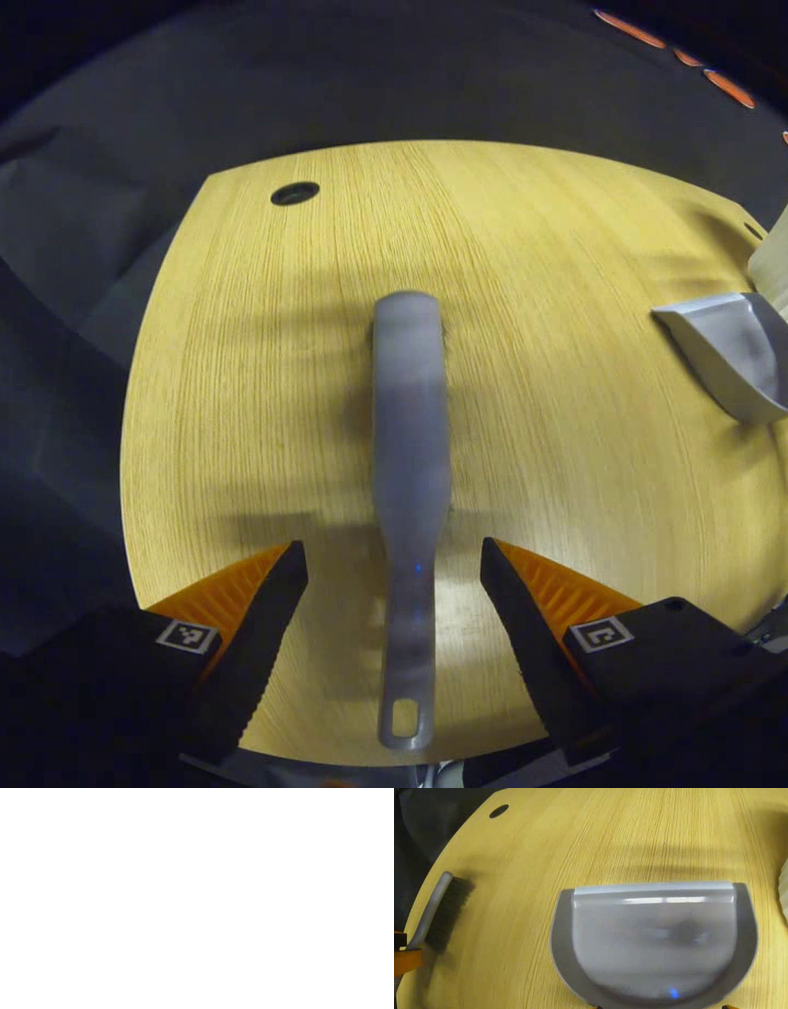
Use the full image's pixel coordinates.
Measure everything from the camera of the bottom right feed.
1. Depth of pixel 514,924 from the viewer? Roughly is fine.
about 29 cm
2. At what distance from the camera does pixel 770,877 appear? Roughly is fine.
about 21 cm
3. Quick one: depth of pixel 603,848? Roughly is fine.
about 31 cm
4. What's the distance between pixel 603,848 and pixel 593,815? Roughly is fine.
about 10 cm
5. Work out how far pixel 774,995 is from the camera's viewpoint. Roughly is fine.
about 14 cm
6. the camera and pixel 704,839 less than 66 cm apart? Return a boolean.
true
